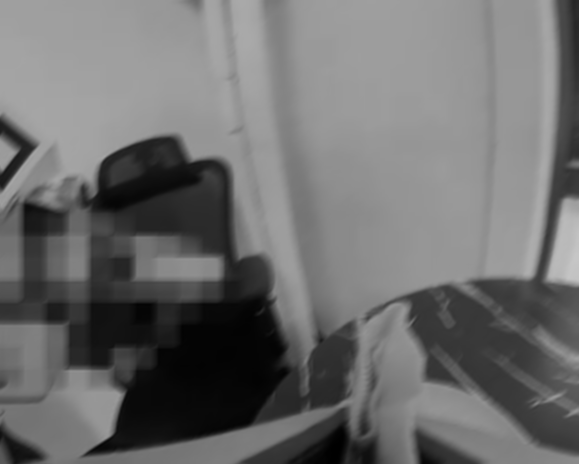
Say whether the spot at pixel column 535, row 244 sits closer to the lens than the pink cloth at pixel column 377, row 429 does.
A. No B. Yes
A
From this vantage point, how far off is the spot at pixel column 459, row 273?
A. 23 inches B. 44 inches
A
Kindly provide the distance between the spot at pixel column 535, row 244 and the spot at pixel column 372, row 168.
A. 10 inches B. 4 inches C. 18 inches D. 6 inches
C
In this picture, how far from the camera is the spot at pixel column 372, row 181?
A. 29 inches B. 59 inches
A
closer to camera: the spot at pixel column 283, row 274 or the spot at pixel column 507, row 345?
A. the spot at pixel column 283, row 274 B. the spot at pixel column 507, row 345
B
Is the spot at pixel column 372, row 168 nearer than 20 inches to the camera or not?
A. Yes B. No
B
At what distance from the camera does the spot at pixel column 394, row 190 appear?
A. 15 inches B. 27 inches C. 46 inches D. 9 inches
B
